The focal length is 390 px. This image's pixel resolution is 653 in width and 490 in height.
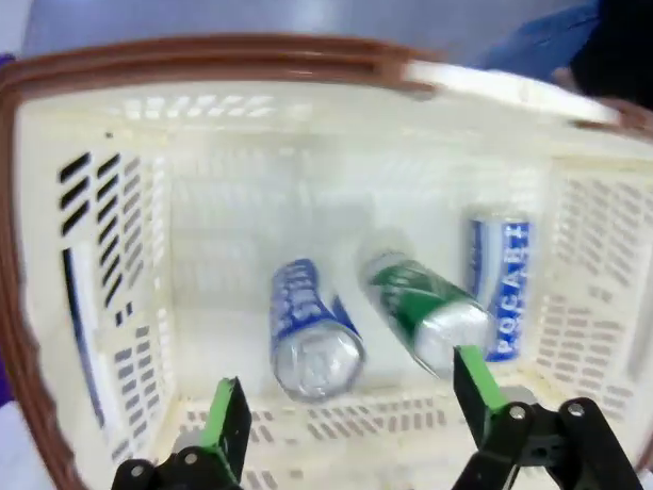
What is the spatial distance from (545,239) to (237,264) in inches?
11.65

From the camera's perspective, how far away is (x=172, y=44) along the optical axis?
0.093 meters

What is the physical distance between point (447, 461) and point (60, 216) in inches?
11.58

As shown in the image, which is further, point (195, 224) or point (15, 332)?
point (195, 224)

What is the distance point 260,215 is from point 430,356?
175 mm

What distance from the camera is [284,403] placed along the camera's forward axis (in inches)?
13.25

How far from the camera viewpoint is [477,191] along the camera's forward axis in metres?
0.329

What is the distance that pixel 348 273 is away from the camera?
12.97 inches

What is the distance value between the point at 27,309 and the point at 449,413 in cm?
32.7

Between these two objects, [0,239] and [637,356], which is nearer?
[0,239]

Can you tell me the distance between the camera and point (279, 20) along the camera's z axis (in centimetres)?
29.6

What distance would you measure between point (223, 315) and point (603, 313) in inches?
12.97

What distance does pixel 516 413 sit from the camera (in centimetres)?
9.2

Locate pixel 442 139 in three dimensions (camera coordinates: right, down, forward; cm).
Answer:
(10.0, -9.1, 31.3)

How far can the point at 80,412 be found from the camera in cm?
14.1

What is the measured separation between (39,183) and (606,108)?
0.227 m

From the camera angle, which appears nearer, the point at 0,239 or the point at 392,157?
the point at 0,239

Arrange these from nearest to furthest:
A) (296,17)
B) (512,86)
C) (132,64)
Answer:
1. (132,64)
2. (512,86)
3. (296,17)

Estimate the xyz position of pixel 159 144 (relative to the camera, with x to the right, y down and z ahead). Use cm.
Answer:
(-12.8, -7.7, 26.9)

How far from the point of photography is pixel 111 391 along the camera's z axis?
18.6 centimetres

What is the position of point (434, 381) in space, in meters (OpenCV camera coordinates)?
(0.110, 0.140, 0.366)

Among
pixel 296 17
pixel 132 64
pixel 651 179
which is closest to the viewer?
pixel 132 64

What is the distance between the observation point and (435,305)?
211mm
